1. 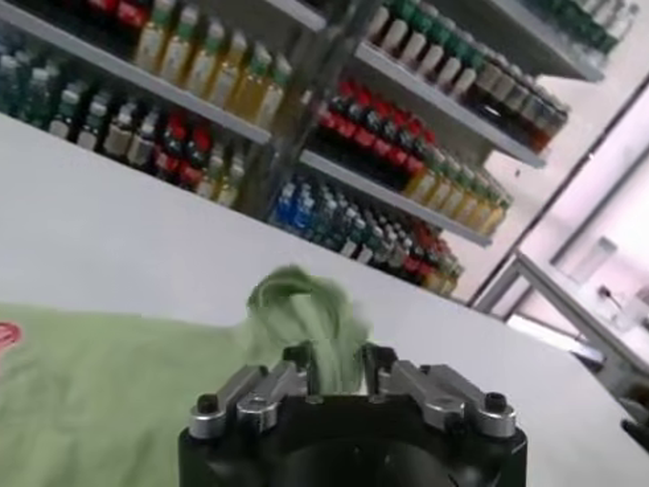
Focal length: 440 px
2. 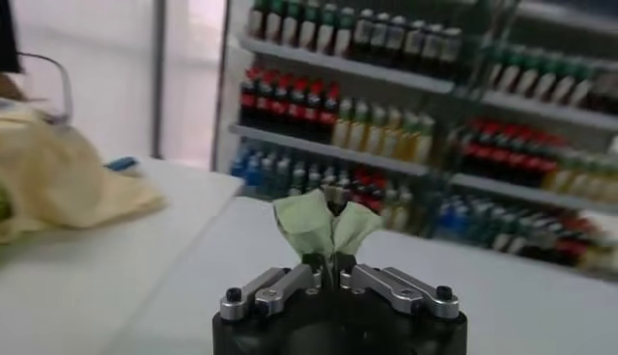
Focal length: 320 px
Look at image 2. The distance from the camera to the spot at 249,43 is 130 cm.
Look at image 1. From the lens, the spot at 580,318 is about 129 cm away.
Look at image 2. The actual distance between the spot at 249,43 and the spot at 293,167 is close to 58 cm.
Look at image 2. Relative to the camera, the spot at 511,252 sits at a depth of 149 cm.
